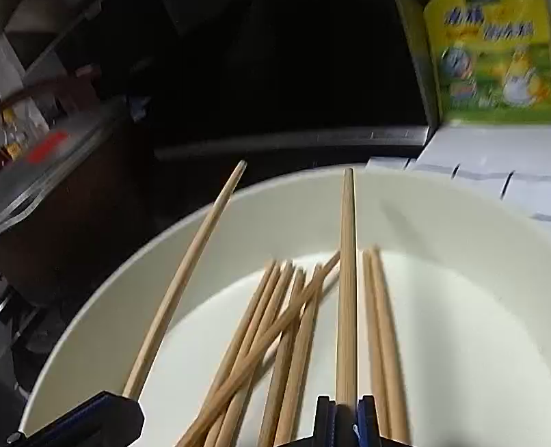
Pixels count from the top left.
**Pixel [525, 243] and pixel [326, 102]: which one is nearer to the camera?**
Pixel [525, 243]

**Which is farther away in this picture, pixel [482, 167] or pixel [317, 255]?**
Pixel [482, 167]

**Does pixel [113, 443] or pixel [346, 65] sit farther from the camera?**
Pixel [346, 65]

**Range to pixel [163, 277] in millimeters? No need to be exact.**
276 millimetres

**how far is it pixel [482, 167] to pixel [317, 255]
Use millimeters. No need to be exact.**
173 millimetres

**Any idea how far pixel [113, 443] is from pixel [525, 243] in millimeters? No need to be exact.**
181 millimetres

